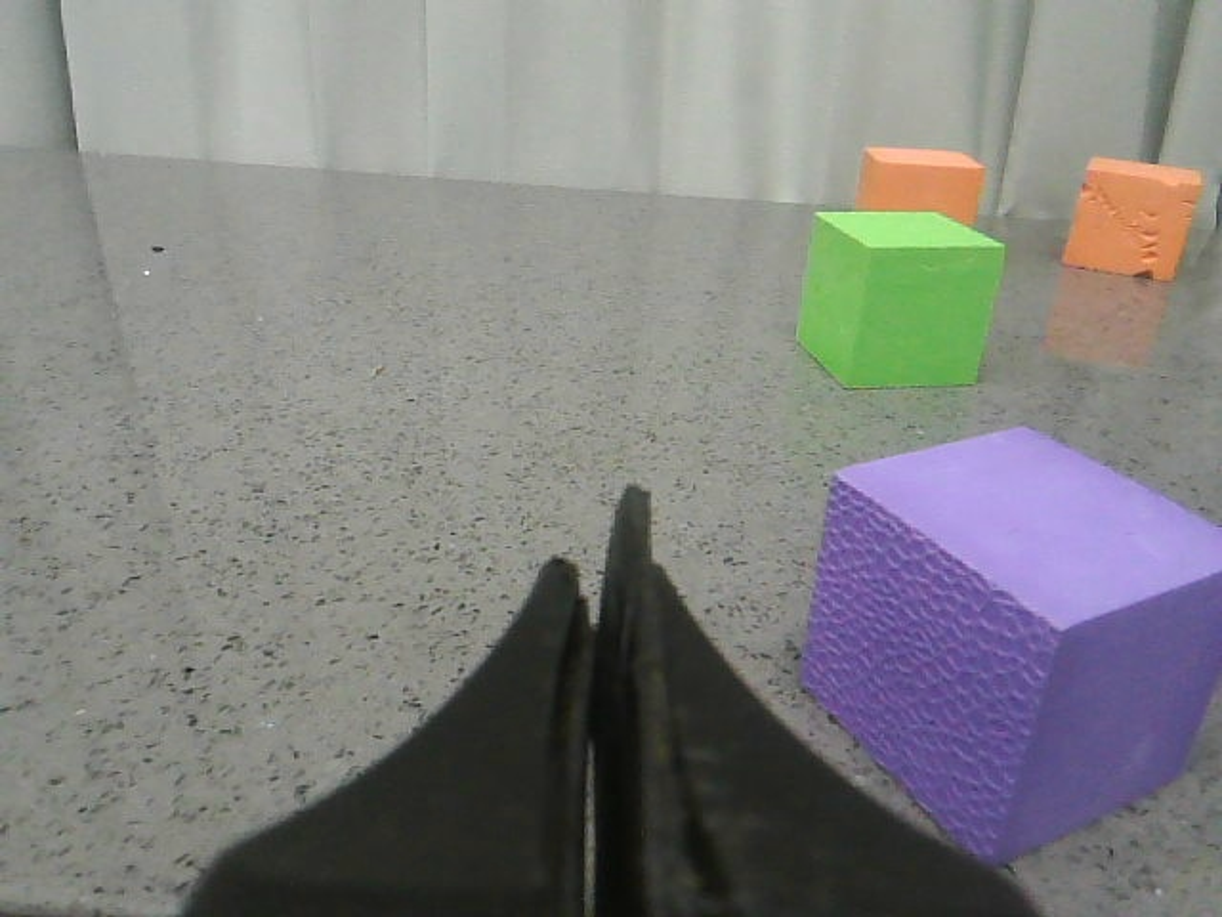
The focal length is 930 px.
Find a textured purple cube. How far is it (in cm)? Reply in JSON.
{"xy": [1011, 631], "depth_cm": 16.6}
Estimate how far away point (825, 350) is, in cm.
41.5
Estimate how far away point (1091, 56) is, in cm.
66.3
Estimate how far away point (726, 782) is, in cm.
7.0
